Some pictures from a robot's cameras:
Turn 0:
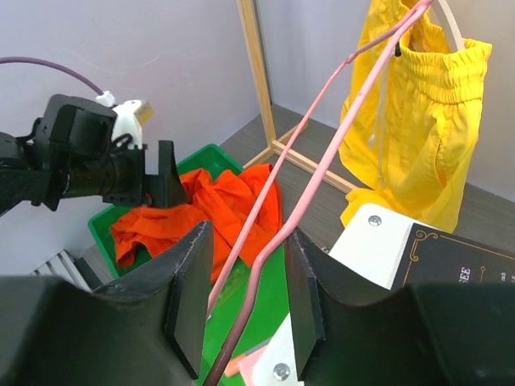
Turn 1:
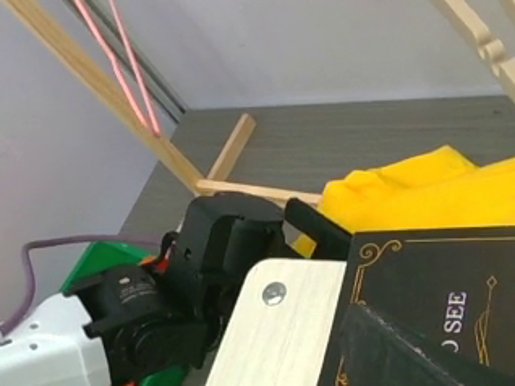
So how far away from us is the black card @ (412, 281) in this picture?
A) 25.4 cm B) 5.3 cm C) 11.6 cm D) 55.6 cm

A

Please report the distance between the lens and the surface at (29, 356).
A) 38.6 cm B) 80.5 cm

A

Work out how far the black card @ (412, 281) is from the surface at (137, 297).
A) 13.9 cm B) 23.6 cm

B

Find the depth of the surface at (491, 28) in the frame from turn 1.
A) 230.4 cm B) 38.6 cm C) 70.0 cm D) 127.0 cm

C

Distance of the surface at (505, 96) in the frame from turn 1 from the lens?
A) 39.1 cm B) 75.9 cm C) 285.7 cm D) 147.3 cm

B

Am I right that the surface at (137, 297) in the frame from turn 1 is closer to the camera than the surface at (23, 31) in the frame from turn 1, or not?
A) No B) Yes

B

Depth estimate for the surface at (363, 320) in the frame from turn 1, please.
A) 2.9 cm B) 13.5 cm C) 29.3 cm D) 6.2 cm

B

